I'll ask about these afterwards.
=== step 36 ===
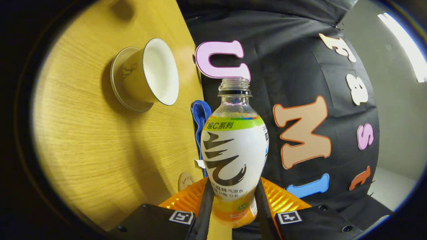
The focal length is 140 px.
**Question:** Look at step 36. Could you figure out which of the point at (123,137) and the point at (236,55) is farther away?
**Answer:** point at (236,55)

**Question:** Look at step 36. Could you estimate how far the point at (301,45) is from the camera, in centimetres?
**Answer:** 57

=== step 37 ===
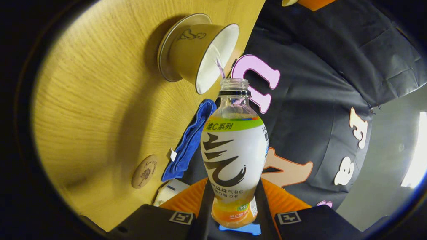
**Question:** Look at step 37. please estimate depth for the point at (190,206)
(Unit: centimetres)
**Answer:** 8

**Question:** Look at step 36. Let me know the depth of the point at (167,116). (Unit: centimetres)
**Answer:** 26

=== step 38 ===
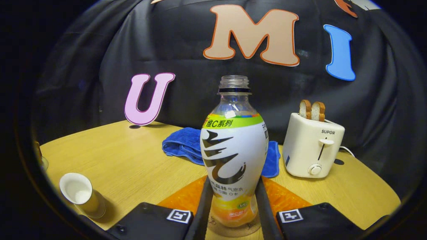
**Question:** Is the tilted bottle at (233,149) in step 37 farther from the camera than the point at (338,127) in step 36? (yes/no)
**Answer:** No.

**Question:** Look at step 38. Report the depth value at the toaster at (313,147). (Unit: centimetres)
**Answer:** 22

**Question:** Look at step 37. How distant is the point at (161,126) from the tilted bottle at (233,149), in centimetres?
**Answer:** 18

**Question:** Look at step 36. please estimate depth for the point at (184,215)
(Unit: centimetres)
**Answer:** 7

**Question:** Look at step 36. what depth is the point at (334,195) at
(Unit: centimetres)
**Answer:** 45

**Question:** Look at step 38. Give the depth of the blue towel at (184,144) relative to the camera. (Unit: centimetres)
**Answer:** 36

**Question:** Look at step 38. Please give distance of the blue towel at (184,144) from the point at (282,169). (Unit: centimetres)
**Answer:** 28

